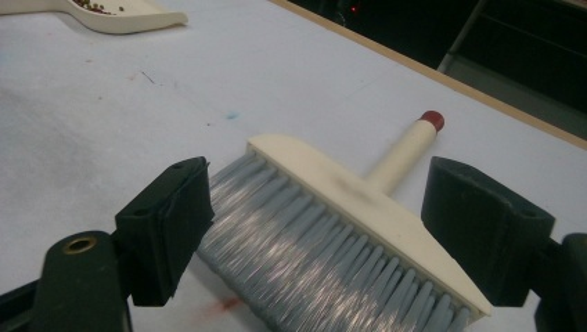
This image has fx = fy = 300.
Estimate the camera's range to the spot at pixel 346,114. around 29 cm
How far does the camera sit from the spot at pixel 468,26? around 138 cm
For this photo, is the spot at pixel 74,210 or the spot at pixel 384,78 closer to the camera? the spot at pixel 74,210
Please tell me the depth of the spot at pixel 229,22 as seen from the camera. around 39 cm
what depth is the spot at pixel 38,245 at around 14 cm
